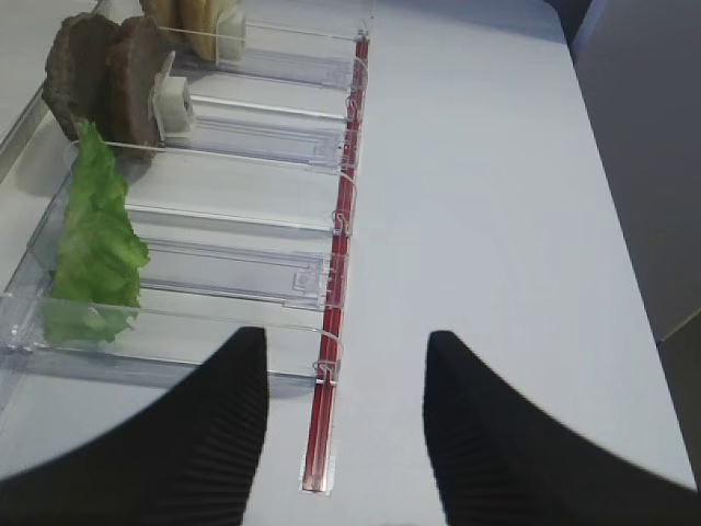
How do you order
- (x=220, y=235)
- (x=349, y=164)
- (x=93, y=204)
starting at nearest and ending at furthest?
(x=93, y=204), (x=220, y=235), (x=349, y=164)

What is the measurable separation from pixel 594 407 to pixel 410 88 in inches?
11.42

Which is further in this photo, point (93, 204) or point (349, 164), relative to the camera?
point (349, 164)

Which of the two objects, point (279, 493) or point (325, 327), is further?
point (325, 327)

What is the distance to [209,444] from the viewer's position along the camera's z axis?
0.076 metres

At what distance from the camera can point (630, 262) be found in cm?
37.2

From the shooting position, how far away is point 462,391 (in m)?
0.090

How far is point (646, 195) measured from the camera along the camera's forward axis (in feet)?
2.123

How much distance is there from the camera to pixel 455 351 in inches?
4.15

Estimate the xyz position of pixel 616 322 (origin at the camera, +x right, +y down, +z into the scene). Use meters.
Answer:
(0.166, 0.048, 0.341)

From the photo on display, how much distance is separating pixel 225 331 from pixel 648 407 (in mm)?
247

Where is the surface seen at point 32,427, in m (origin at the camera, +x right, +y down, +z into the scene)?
(-0.160, 0.090, 0.268)

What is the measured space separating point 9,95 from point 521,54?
1.428ft

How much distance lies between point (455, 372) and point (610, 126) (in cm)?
56.7

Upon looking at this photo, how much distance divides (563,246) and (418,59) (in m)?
0.222

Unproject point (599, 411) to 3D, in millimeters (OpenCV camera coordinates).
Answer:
(139, 93, 304)

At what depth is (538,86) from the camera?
0.483m

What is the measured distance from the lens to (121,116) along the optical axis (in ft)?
1.034

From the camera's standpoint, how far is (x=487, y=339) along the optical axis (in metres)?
0.325

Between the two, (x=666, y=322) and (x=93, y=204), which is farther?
(x=666, y=322)

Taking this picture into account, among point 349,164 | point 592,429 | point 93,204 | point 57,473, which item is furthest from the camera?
point 349,164

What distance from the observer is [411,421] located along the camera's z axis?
0.950 ft

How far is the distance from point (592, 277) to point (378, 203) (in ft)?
0.501
